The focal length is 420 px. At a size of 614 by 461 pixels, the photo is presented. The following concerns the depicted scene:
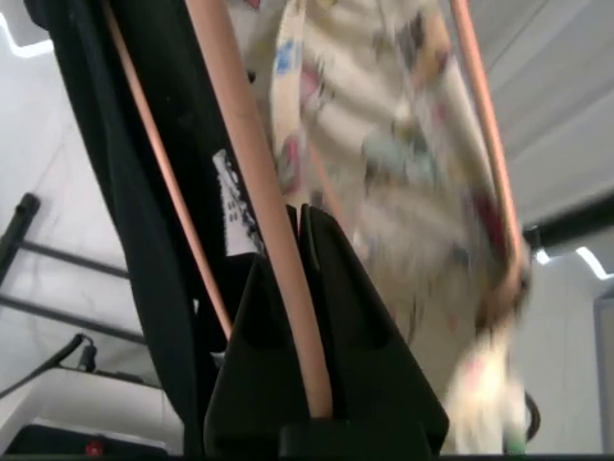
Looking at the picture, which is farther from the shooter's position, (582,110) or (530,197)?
(530,197)

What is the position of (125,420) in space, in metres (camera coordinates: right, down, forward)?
(-0.340, 0.356, 0.729)

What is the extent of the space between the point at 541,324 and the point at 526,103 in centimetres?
75.6

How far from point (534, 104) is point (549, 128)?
85 mm

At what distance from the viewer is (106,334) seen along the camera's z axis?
3.149 feet

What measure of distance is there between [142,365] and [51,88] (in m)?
0.81

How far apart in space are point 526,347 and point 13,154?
5.145 feet

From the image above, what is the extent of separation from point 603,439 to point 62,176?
1729 mm

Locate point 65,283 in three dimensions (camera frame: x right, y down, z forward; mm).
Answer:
(-608, 133, 965)

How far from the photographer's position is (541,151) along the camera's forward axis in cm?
102.2

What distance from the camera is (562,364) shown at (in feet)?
4.36

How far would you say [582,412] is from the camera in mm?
1297

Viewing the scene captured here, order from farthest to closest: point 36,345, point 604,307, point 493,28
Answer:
point 604,307, point 36,345, point 493,28

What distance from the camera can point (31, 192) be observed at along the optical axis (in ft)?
3.27

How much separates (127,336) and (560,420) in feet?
4.12

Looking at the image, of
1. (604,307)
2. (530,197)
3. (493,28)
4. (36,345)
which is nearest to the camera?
(493,28)

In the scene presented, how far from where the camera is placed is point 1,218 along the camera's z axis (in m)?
0.95

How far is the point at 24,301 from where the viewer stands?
92.3cm

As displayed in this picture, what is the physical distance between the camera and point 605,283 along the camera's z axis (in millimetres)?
1444

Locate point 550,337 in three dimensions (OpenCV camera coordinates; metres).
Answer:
(0.745, 0.330, 1.340)

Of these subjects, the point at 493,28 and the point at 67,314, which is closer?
the point at 493,28

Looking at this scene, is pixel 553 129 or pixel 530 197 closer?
pixel 553 129

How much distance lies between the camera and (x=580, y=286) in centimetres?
142.5
